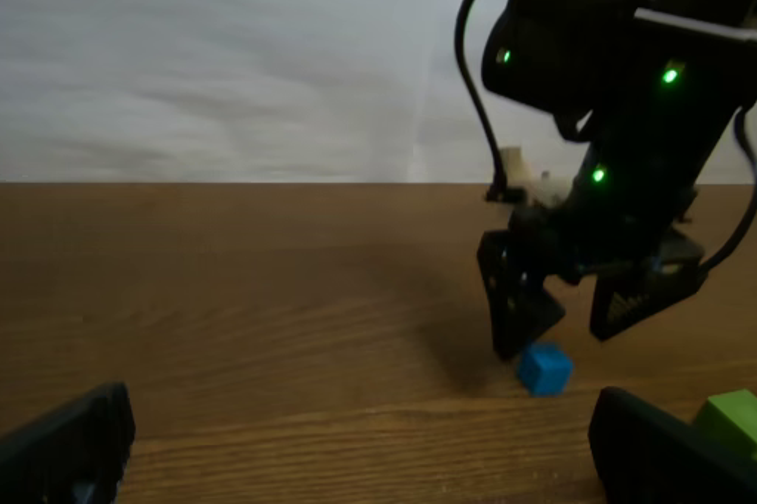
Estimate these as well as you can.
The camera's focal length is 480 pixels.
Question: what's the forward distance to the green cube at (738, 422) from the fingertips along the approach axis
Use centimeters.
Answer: Roughly 6.9 cm ahead of the tips.

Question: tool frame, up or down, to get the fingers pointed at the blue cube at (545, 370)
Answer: Move the gripper down.

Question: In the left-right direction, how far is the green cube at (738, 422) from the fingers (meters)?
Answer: Approximately 0.141 m right.

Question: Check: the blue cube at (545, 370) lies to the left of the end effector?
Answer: no

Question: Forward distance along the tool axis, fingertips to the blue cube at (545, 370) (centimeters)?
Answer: 20.0 cm forward.

